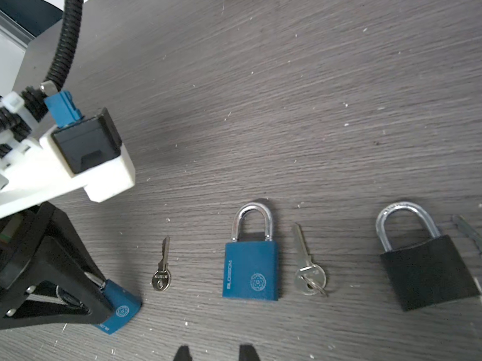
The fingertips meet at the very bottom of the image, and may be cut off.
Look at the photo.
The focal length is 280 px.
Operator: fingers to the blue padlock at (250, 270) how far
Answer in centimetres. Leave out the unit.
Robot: 9
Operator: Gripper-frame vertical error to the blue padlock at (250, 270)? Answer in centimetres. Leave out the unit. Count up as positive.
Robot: -3
